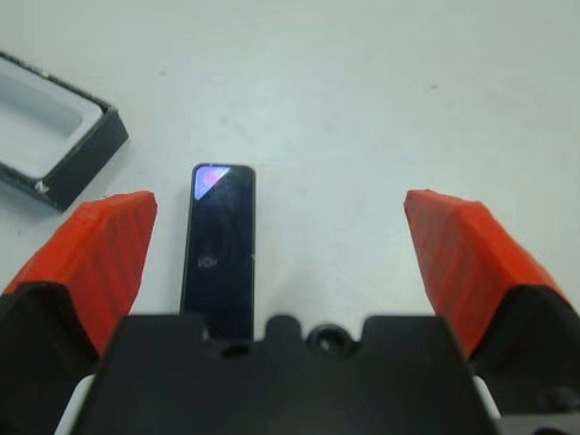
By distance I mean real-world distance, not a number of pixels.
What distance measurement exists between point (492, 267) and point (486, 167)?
0.13 meters

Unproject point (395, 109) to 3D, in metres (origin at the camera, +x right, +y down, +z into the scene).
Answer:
(0.057, -0.059, 0.198)

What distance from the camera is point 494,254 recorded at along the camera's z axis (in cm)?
8.1

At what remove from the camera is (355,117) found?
19.2cm

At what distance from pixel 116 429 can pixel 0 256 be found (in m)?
0.13

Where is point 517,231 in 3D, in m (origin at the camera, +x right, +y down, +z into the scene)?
(0.110, 0.007, 0.176)

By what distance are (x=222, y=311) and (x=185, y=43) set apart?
0.15m

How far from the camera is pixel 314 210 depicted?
166 millimetres

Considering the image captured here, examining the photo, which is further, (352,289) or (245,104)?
(245,104)

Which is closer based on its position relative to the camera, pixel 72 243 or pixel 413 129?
pixel 72 243

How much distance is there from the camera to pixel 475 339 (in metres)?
0.08

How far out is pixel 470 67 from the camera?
0.717 feet

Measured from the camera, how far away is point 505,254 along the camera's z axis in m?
0.08

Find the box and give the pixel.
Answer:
[0,113]

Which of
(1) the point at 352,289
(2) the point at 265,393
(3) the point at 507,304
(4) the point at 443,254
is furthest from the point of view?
(1) the point at 352,289

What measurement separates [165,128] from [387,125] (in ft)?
0.37

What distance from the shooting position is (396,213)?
0.17 meters

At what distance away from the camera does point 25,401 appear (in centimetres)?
6.4
